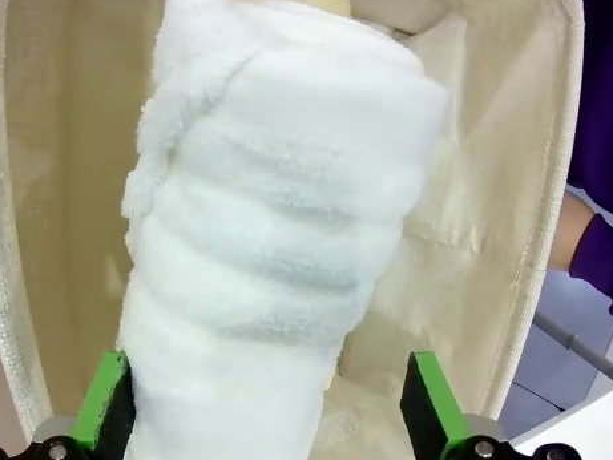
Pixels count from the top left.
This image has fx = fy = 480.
Prompt: Depth check: which is nearer the camera, point [180, 89] or point [64, 109]?
1: point [64, 109]
2: point [180, 89]
Response: 2

Prompt: In this image, is the white terry-cloth towel roll at [275, 266] over 20 cm away from the camera?
1: Yes
2: No
Response: 2

Prompt: Need to know the nearer one: point [537, 432] or point [160, 329].
1: point [537, 432]
2: point [160, 329]
Response: 2

Prompt: I'd like the distance from the camera to point [611, 426].
1: 83 cm
2: 140 cm
Response: 1

Prompt: Report the point-to-point distance between the white terry-cloth towel roll at [275, 266] and point [47, 108].
1: 29 cm
2: 14 cm
Response: 2

Prompt: When you look at this photo, can you tell me which of the two, point [439, 414] or point [47, 108], is positioned farther away from the camera that took it?
1: point [439, 414]
2: point [47, 108]
Response: 2

